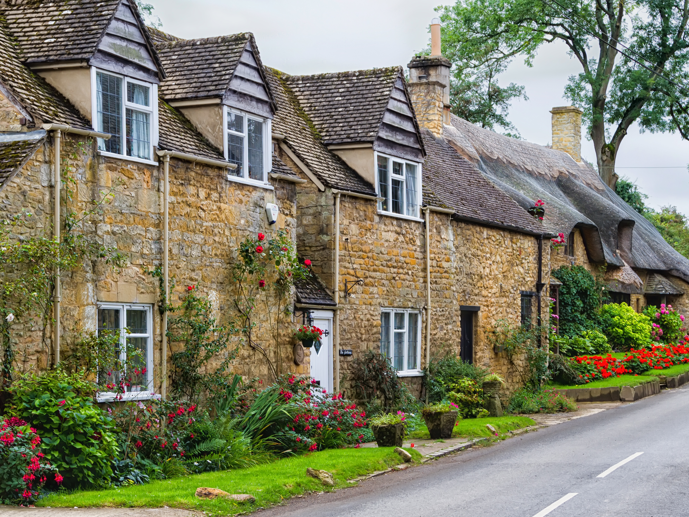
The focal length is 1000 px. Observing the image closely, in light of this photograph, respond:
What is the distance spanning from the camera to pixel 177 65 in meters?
18.3

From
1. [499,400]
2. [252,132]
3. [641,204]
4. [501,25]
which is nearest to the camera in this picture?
[252,132]

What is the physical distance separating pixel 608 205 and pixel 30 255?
96.5 feet

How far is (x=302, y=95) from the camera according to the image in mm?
23692

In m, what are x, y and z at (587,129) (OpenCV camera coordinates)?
(11.53, -6.12, 47.36)

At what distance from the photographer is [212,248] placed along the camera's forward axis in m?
16.6

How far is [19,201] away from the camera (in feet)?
42.3

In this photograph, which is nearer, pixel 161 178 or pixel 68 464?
pixel 68 464

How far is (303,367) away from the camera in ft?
61.4

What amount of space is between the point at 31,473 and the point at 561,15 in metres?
38.4

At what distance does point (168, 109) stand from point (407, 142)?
7053mm

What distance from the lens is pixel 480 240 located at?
25.7 m

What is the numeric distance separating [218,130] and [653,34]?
32954mm

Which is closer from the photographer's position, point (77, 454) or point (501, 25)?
point (77, 454)

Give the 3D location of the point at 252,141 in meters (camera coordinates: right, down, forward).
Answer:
(-1.69, -2.14, 18.09)

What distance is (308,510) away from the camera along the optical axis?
37.6 feet

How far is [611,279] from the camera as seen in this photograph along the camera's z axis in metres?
37.3

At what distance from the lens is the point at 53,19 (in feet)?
50.9

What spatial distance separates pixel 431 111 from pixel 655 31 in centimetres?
2042

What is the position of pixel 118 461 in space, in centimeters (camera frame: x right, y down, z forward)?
(-299, 269, 1315)

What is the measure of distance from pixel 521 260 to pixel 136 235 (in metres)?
15.5

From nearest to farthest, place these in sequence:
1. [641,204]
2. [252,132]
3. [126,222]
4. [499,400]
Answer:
1. [126,222]
2. [252,132]
3. [499,400]
4. [641,204]

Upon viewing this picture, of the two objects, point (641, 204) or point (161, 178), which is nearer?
point (161, 178)
